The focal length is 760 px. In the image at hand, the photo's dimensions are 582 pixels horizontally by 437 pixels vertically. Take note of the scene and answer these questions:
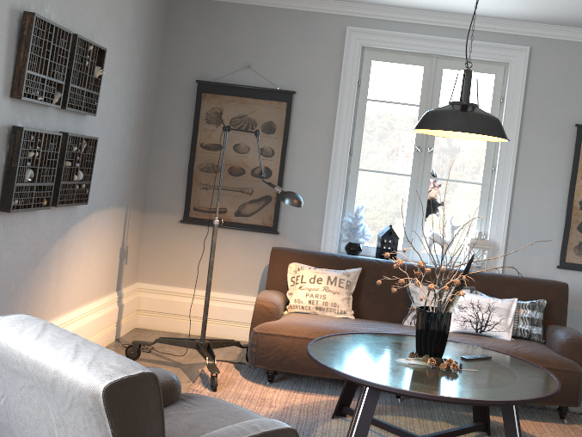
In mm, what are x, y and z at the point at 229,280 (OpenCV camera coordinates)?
(-483, 489, 6142)

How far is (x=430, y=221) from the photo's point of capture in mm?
6008

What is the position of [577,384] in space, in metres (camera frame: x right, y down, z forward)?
(1.77, 1.03, 4.64)

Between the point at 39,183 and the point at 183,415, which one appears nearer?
the point at 183,415

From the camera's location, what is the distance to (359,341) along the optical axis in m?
4.23

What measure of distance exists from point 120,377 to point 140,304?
164 inches

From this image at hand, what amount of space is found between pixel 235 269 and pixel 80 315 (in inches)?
58.8

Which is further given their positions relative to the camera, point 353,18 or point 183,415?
point 353,18

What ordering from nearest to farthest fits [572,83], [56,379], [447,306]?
1. [56,379]
2. [447,306]
3. [572,83]

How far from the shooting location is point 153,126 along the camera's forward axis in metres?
6.12

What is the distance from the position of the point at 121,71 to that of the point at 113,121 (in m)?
0.34

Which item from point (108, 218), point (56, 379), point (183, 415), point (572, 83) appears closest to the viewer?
point (56, 379)

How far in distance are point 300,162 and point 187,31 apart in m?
1.37

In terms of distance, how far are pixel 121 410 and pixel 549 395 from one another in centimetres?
219

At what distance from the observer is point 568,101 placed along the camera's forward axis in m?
5.81

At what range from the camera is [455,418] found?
4588 millimetres

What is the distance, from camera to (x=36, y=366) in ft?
7.53

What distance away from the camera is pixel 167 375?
300 cm

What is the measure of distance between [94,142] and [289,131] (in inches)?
71.7

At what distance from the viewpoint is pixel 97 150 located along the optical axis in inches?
195

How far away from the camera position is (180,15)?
6.07 meters

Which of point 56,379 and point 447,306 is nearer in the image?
point 56,379

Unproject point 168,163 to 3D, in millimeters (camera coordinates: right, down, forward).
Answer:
(-975, -443, 6141)
